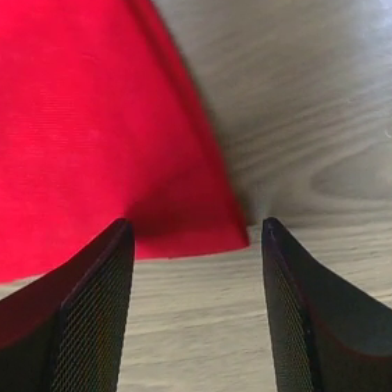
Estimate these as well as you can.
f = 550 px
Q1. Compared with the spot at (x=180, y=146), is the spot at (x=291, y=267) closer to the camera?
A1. yes

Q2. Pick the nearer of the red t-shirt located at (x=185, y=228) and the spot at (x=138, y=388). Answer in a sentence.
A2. Between the red t-shirt located at (x=185, y=228) and the spot at (x=138, y=388), the one that comes first in depth is the red t-shirt located at (x=185, y=228).

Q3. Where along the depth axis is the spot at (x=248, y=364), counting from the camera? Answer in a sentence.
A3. From the viewpoint of this photo, the spot at (x=248, y=364) is 0.194 m away.

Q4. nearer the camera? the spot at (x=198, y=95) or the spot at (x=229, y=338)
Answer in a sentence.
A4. Between the spot at (x=229, y=338) and the spot at (x=198, y=95), the nearer to the camera turns out to be the spot at (x=198, y=95).

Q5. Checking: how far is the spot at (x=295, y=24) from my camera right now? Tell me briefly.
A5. The depth of the spot at (x=295, y=24) is 0.117 m.

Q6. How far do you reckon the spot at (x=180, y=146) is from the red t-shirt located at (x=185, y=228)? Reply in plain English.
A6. Straight-line distance, the spot at (x=180, y=146) to the red t-shirt located at (x=185, y=228): 0.028 m.

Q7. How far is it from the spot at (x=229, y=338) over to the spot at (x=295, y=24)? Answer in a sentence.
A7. A string stretched from the spot at (x=229, y=338) to the spot at (x=295, y=24) would measure 0.111 m.

